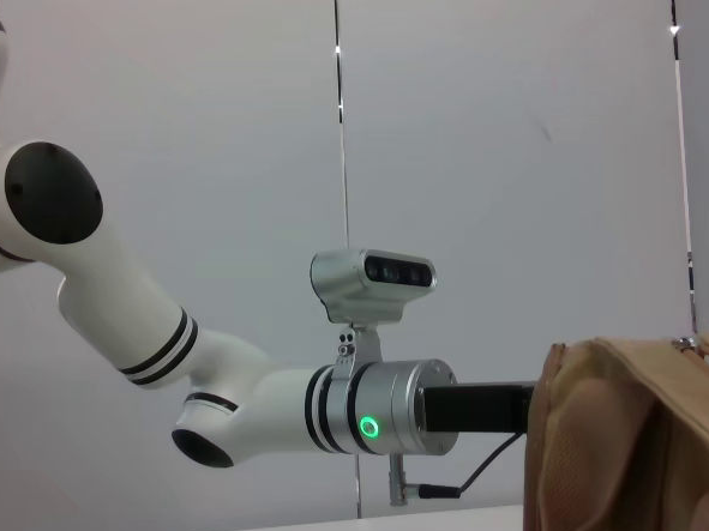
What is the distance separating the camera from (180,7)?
813mm

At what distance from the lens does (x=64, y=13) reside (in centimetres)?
79.8

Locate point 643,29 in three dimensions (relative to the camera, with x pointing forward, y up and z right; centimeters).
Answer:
(87.4, 28.3, 34.6)

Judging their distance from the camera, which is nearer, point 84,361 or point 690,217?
point 84,361

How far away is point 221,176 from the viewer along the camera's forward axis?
0.809 meters

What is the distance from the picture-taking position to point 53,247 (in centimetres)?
42.3

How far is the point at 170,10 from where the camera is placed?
2.662 ft

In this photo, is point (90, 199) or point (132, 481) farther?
point (132, 481)

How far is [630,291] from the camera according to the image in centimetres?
85.7

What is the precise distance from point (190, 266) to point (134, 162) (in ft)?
0.423

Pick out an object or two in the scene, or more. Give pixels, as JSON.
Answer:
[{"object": "bag", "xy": [613, 439]}]

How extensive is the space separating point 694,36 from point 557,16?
16.0 centimetres

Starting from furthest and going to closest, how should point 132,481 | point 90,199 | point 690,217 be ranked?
point 690,217 > point 132,481 > point 90,199

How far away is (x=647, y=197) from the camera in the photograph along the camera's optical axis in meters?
0.865

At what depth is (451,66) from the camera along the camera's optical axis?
0.846 metres

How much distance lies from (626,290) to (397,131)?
327 mm

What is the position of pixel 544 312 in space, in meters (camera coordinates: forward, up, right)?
(0.844, -0.054, 0.220)

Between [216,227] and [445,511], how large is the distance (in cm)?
40.8
